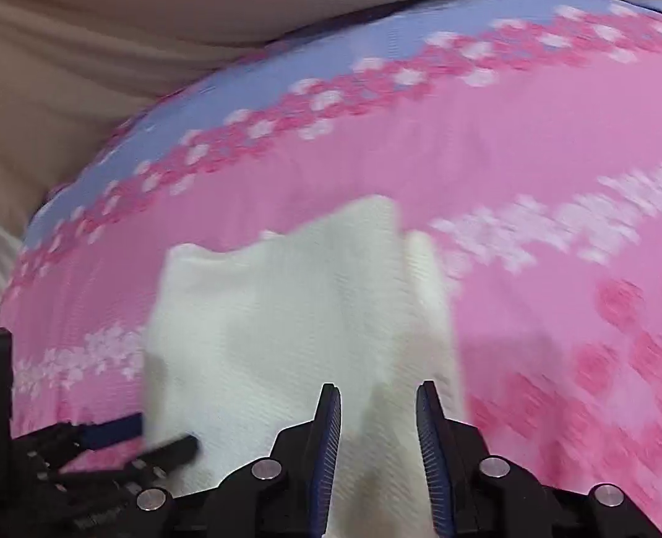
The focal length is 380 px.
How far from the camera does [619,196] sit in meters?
0.22

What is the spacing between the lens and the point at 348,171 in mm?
339

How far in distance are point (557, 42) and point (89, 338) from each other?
644 mm

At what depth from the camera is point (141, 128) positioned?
63.3cm

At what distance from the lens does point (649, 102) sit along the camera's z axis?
232 millimetres

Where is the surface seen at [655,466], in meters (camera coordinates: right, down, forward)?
(0.181, 0.110, 0.135)

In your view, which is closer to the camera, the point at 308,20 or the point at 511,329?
the point at 511,329

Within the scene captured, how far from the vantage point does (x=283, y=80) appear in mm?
481

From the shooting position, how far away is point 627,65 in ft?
0.84

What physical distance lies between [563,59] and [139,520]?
1.518 feet

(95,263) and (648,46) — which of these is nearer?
(648,46)

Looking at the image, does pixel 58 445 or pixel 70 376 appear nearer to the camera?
pixel 58 445

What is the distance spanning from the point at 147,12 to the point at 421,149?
539 mm

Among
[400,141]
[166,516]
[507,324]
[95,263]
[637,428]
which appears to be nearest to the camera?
[166,516]

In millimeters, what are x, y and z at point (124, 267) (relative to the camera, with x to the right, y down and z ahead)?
(-258, -6, 429)

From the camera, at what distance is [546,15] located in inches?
13.46

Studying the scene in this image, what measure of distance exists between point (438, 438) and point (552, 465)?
13.6 centimetres

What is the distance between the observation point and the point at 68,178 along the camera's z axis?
0.73 m

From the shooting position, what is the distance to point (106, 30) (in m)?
0.51

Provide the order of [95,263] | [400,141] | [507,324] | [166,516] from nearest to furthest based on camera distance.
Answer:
[166,516]
[507,324]
[400,141]
[95,263]

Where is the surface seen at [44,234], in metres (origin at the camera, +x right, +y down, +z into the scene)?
(-0.617, -0.086, 0.648)

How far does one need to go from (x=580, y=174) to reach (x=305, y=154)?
257 millimetres

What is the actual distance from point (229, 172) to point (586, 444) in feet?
1.38
